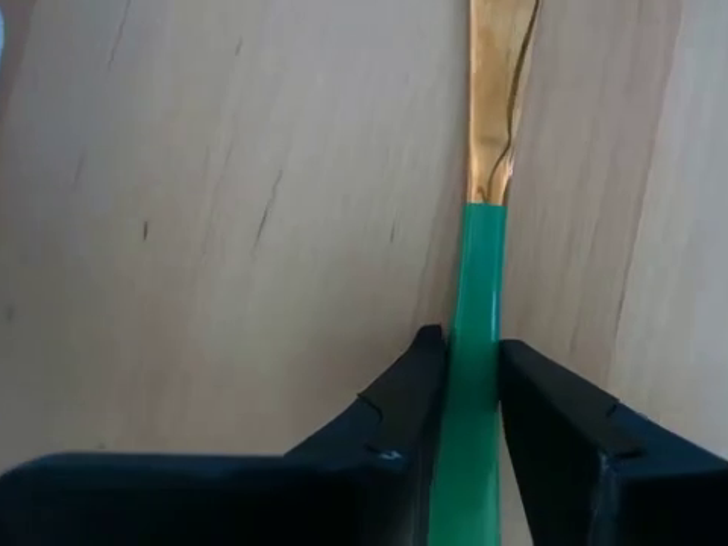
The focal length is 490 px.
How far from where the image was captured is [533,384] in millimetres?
75

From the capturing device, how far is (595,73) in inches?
3.21

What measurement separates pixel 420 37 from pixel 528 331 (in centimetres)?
5.4

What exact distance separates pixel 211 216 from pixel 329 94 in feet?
0.095

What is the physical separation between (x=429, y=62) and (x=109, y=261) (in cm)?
6.4

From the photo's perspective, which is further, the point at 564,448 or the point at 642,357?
the point at 642,357

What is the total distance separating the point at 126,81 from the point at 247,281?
3.9 cm

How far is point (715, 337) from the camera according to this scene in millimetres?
84

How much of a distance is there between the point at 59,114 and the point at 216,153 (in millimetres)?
26

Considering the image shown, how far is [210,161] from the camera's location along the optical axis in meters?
0.086

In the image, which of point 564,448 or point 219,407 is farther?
point 219,407

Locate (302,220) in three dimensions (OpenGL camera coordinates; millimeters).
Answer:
(-10, 9, -86)

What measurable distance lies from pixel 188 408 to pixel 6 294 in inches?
1.42

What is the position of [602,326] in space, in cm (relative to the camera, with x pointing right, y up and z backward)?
(4.3, -1.0, -8.5)

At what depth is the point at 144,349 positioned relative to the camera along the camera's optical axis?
8.8 centimetres

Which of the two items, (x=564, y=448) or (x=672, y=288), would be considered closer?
(x=564, y=448)

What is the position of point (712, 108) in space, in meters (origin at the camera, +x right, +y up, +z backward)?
(0.062, 0.029, -0.081)

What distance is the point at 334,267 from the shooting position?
0.086 m

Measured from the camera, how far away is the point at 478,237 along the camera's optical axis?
8.0cm

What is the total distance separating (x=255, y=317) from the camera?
85 mm

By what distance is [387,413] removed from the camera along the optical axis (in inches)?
2.68
